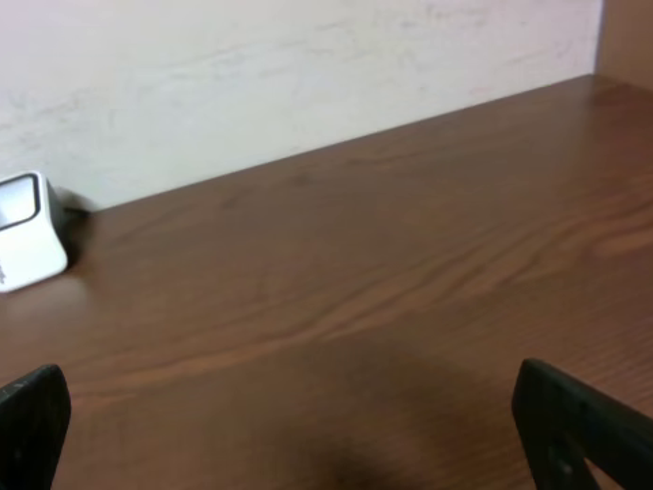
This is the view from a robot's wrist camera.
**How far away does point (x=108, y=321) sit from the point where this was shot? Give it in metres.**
Roughly 0.378 metres.

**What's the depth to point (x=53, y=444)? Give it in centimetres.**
About 8.5 centimetres from the camera.

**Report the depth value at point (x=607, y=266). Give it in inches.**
13.2 inches.

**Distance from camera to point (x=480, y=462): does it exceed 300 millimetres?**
nope

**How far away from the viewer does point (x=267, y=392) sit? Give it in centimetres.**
That's 28.9 centimetres.

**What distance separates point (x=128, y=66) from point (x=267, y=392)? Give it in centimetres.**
approx 41.9 centimetres

